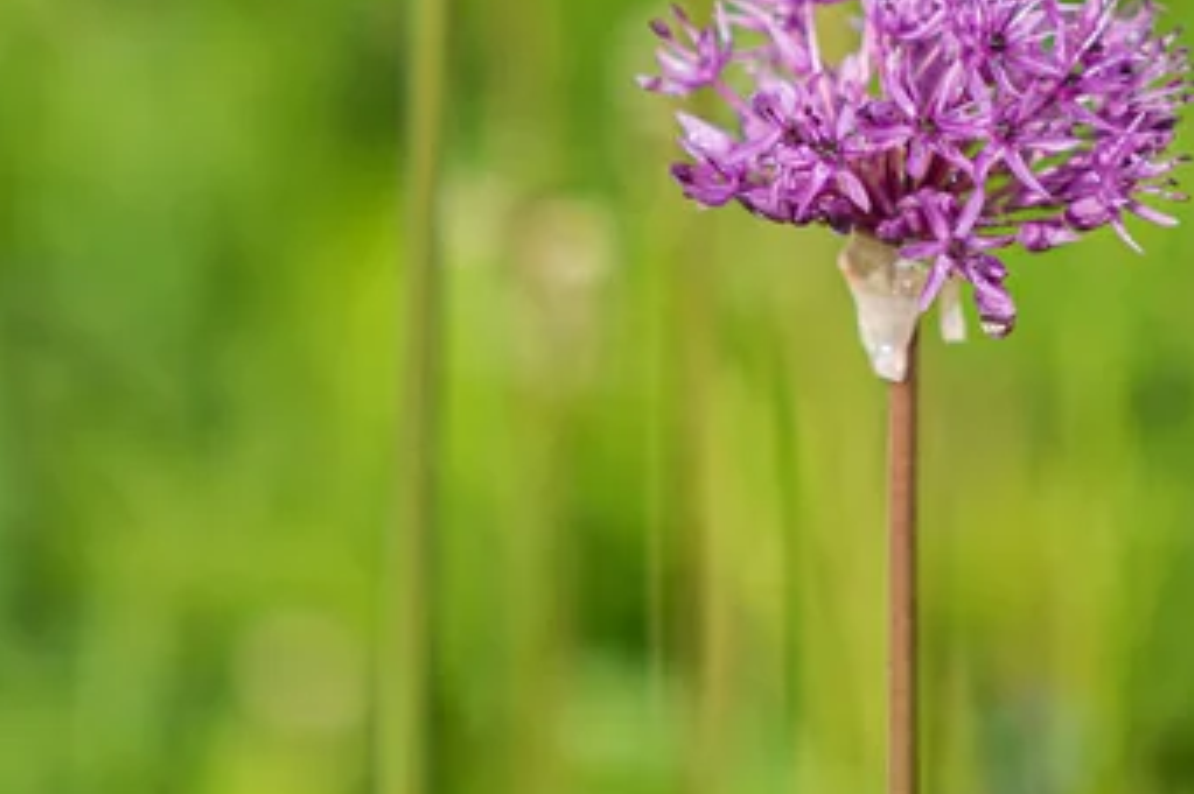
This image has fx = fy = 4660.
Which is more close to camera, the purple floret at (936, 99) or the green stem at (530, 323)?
purple floret
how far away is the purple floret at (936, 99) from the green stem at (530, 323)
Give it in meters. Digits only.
0.439
